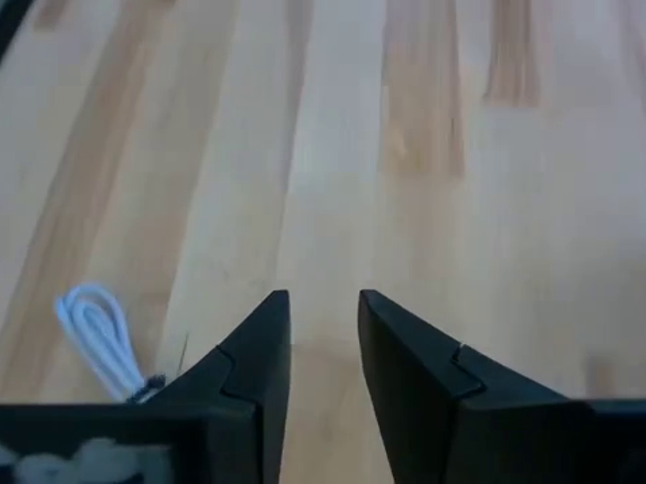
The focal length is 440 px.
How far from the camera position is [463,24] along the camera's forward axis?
0.860ft

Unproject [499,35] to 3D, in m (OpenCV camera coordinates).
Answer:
(0.101, -0.118, 0.258)

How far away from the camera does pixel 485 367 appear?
0.237 ft

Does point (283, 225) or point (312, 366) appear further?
point (283, 225)

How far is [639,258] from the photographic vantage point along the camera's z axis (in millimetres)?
203

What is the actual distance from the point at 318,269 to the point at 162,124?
0.12 meters

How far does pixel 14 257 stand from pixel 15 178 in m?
0.05

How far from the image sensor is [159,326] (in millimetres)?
187

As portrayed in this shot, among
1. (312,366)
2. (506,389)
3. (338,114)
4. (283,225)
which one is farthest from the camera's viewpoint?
(338,114)

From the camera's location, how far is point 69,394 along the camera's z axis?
0.17 m

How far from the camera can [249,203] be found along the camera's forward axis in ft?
0.70

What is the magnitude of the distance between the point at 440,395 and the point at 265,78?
21.6cm

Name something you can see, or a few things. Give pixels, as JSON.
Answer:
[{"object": "small white cable", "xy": [101, 335]}]

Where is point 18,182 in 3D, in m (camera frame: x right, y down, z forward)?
(-0.158, -0.031, 0.216)

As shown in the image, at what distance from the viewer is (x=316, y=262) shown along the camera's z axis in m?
0.20

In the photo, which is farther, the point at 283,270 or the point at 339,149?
the point at 339,149

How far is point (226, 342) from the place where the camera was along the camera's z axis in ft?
0.26

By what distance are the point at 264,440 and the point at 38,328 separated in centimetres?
17.0
